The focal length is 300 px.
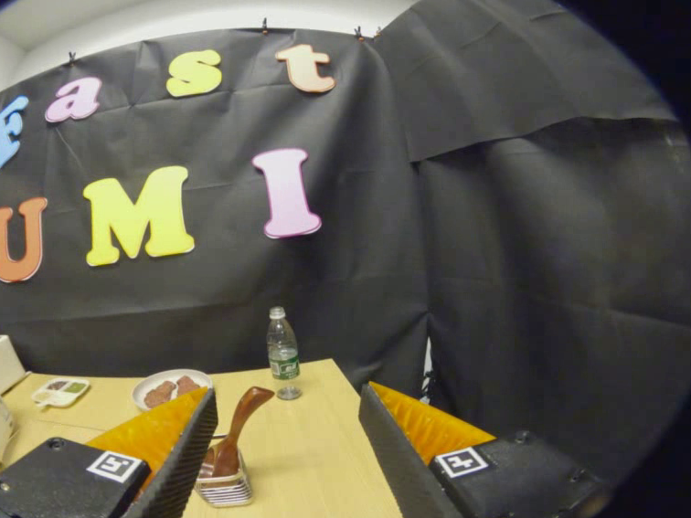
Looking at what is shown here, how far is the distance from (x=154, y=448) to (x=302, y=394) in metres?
0.572

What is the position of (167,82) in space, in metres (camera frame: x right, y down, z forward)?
(-0.544, -0.704, 0.685)

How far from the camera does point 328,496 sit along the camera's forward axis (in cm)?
27.4

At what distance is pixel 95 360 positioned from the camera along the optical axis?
2.008 ft

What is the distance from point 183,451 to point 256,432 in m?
0.460

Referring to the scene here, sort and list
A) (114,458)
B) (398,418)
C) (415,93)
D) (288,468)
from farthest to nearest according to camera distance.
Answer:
(415,93), (288,468), (398,418), (114,458)

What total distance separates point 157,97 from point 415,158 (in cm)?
90.7

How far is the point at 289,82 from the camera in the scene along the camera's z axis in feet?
2.743

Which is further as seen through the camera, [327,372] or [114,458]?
[327,372]

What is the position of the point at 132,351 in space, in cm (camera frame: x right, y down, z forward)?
(-62.4, 31.5, 66.8)

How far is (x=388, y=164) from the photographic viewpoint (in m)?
0.950

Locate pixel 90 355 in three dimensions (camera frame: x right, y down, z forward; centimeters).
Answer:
(-77.6, 34.1, 60.5)

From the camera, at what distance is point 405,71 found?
34.21 inches

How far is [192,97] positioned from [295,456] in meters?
1.122

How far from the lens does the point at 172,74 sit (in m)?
0.687

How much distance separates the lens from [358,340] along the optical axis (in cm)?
96.5

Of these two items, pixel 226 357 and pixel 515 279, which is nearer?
pixel 515 279

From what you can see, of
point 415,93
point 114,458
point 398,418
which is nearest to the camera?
point 114,458

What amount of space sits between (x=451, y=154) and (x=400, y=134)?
0.234m

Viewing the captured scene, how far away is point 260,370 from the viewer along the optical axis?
698 mm

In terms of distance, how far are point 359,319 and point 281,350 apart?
44.2cm

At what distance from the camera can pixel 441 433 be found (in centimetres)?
9.2
